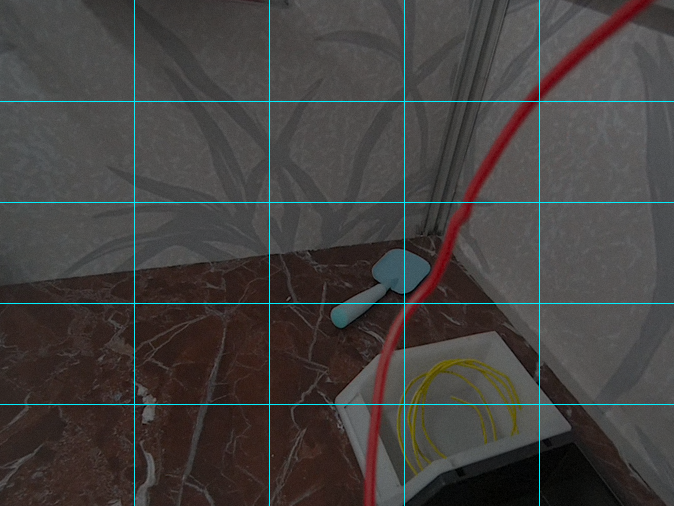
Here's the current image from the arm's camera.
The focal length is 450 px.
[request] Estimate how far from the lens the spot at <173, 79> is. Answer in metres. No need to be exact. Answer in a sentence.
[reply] From the lens, the spot at <173, 79> is about 0.58 m away.
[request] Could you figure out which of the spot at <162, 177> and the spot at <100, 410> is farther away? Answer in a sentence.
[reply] Measured from the camera, the farther of the spot at <162, 177> and the spot at <100, 410> is the spot at <162, 177>.
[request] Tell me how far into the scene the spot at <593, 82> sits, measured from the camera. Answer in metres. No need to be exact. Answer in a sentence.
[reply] In this image, the depth of the spot at <593, 82> is roughly 0.52 m.
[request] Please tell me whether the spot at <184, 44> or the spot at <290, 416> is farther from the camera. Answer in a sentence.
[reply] Seen from the camera, of the spot at <184, 44> and the spot at <290, 416> the further one is the spot at <184, 44>.
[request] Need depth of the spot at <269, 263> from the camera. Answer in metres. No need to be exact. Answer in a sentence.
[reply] The spot at <269, 263> lies at roughly 0.66 m from the camera.
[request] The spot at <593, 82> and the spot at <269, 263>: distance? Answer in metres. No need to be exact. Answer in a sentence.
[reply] Between the spot at <593, 82> and the spot at <269, 263>, the distance is 0.47 m.
